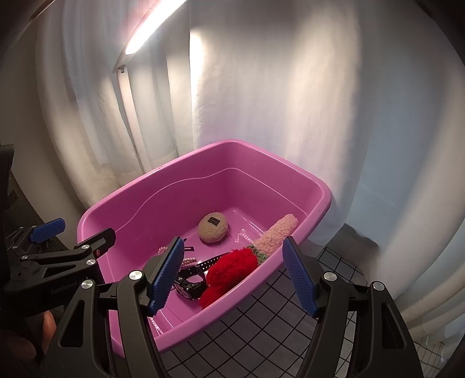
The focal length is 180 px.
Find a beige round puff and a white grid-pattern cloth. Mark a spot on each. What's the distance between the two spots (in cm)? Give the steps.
Beige round puff: pixel (213, 227), depth: about 37.8 cm
White grid-pattern cloth: pixel (276, 334), depth: about 24.7 cm
Difference in the image plane: about 22.1 cm
Depth difference = 37.8 - 24.7 = 13.1 cm
Distance = sqrt(difference in the image plane^2 + depth difference^2) = sqrt(22.1^2 + 13.1^2) = 25.7 cm
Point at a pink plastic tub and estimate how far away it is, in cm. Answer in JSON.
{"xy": [203, 198], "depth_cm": 39.4}
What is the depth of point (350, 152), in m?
0.181
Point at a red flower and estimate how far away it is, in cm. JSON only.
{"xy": [232, 272], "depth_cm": 15.7}
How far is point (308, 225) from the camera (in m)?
0.198
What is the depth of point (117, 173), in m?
0.511
